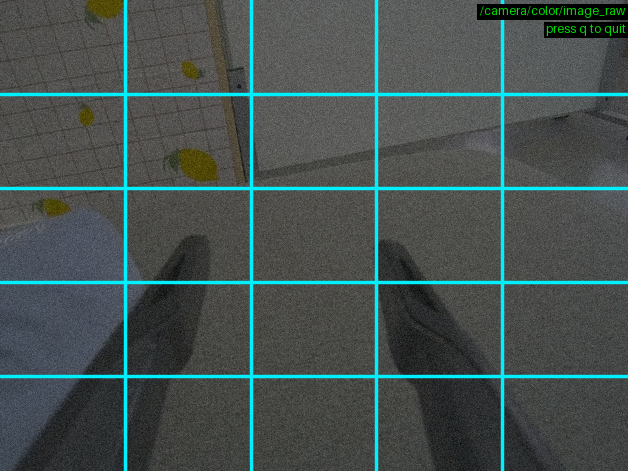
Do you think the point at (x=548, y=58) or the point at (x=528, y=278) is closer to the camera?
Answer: point at (x=528, y=278)
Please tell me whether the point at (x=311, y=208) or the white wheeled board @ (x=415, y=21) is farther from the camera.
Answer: white wheeled board @ (x=415, y=21)
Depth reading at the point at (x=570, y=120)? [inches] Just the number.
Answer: 64
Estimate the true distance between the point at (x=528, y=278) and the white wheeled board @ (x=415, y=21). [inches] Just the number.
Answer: 40
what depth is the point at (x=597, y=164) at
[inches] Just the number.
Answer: 53
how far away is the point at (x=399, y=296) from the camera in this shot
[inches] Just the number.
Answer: 4
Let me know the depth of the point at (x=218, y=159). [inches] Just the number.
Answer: 39
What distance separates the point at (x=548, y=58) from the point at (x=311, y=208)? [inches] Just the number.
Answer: 49
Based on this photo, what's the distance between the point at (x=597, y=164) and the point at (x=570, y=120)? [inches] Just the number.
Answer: 15
